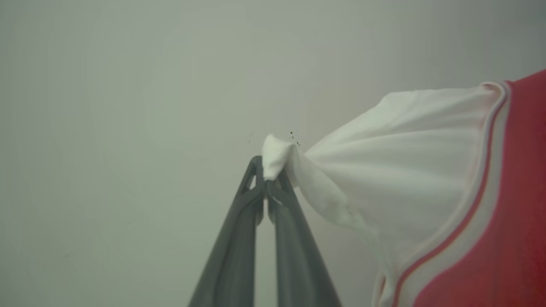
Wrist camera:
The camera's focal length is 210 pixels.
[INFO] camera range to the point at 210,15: 35 cm
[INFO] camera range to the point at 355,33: 39 cm
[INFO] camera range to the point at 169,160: 35 cm
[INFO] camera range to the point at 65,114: 33 cm
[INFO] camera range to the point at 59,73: 33 cm
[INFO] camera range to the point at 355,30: 39 cm
